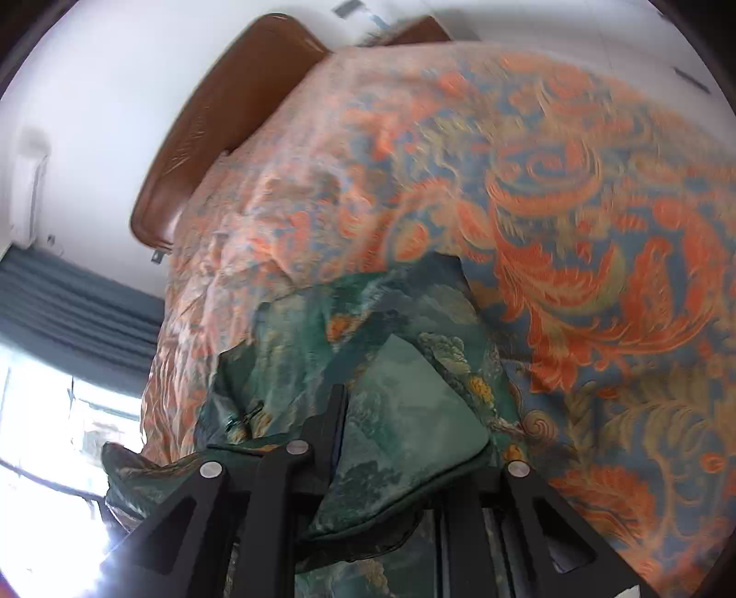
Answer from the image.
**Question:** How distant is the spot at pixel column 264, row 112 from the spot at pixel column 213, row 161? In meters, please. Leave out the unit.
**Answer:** 0.44

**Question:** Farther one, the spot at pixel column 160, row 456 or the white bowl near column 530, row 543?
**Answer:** White bowl not visible.

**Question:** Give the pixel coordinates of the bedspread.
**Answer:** column 575, row 230

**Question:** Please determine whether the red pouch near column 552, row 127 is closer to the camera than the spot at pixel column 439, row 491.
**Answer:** Not in this picture.

